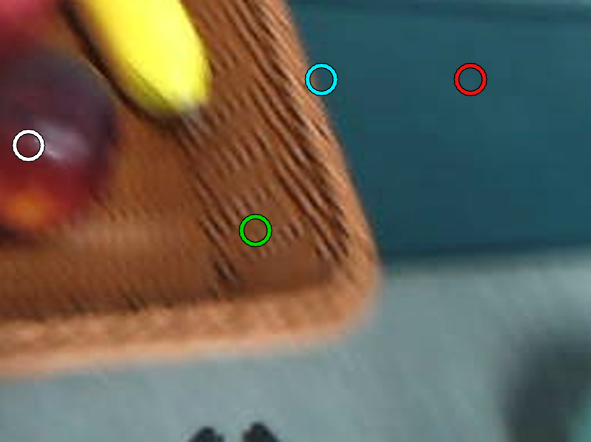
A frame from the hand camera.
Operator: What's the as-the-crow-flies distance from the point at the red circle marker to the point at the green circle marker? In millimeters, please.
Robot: 193mm.
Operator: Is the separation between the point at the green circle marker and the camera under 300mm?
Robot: No.
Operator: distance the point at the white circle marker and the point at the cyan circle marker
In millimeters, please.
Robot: 194mm.
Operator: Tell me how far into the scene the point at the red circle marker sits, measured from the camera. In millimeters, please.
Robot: 529mm.
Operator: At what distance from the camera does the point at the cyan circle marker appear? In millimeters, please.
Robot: 484mm.
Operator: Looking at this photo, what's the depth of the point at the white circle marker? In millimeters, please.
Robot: 321mm.
